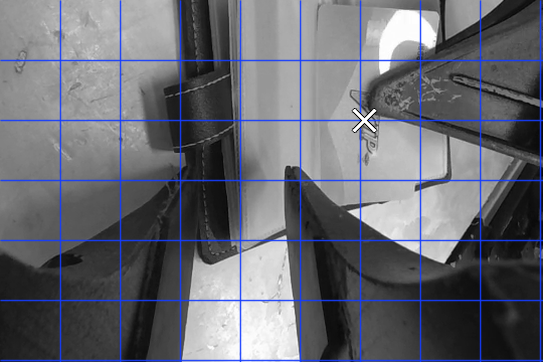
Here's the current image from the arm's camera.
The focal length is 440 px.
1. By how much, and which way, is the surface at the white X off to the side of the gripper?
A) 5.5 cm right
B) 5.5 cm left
A
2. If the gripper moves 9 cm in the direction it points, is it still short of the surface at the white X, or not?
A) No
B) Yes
A
